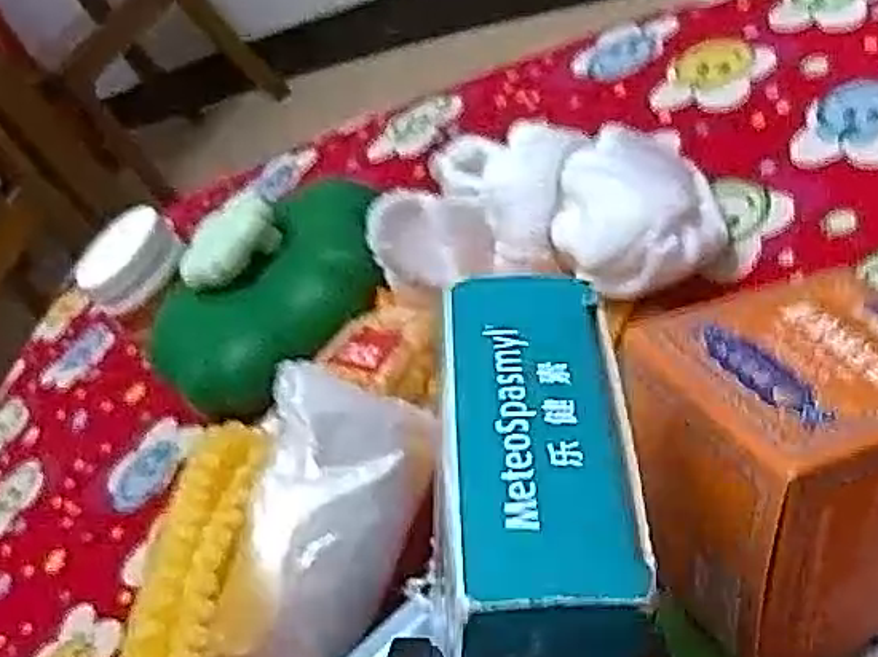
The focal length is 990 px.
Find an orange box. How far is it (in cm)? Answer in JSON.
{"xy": [818, 434], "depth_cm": 12.7}
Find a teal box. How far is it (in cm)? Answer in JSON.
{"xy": [543, 520], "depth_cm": 10.1}
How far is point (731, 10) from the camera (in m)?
0.32
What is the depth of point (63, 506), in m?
0.32
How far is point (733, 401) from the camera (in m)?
0.14
